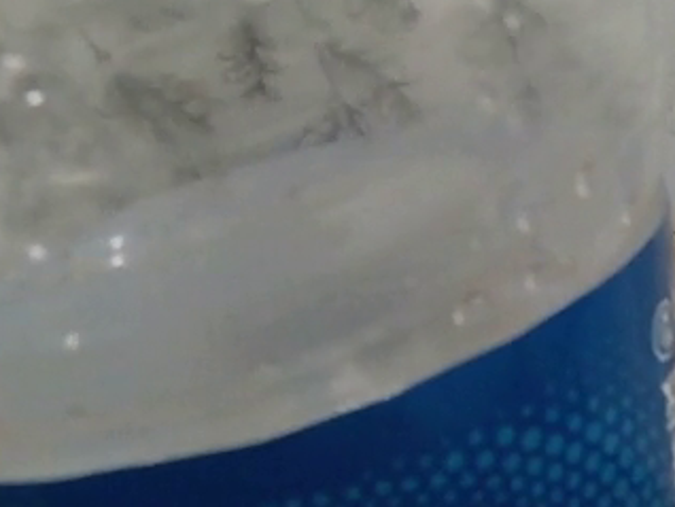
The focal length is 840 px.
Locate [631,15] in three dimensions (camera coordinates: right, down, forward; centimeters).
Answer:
(3.2, -2.6, 8.9)

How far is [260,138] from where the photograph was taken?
93 millimetres

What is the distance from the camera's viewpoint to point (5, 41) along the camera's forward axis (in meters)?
0.093

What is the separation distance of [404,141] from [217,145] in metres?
0.021

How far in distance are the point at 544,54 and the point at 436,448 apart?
0.054 metres

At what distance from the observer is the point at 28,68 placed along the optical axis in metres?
0.093

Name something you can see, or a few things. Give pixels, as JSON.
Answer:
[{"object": "clear plastic bottle", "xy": [262, 155]}]

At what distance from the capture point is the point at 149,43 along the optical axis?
0.092 m

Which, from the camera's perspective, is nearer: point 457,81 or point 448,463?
point 448,463

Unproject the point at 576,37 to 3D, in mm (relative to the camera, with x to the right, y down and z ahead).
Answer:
(26, -24, 90)

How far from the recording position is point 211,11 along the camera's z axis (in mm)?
91

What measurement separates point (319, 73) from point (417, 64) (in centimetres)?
1.1

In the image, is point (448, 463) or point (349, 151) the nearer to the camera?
point (448, 463)

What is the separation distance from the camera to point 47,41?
0.304ft

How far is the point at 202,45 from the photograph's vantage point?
0.092 meters

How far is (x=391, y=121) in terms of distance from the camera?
9.1cm
